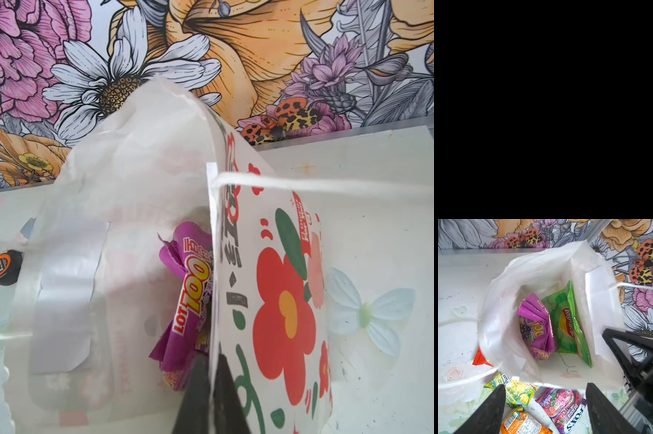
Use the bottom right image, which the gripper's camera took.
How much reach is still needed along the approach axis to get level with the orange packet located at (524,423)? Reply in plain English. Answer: The along-axis distance from the fingertips to the orange packet located at (524,423) works out to 112mm.
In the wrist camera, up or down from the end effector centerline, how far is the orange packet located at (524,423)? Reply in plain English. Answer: In the wrist view, the vertical jog that puts the tool tip in line with the orange packet located at (524,423) is 276mm down.
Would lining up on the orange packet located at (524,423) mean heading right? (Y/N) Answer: N
